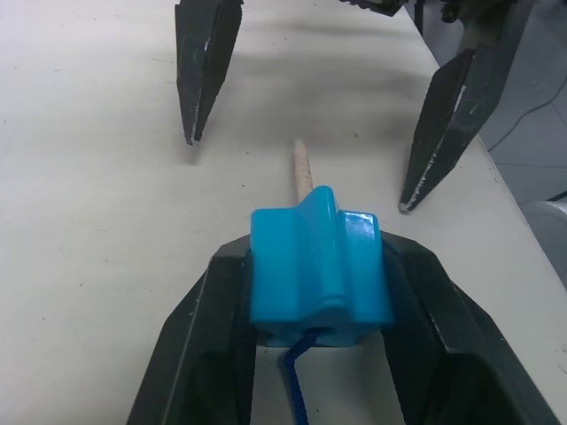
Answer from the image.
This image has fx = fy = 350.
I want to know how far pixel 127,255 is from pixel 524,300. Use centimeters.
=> 12.0 cm
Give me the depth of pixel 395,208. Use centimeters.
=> 11.8 cm
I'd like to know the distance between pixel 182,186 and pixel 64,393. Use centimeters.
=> 6.6 cm
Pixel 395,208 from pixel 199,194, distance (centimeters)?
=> 6.7 cm
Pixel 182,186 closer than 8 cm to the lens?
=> Nope
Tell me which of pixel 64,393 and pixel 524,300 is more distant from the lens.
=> Pixel 524,300
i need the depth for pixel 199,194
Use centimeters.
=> 11.7 cm
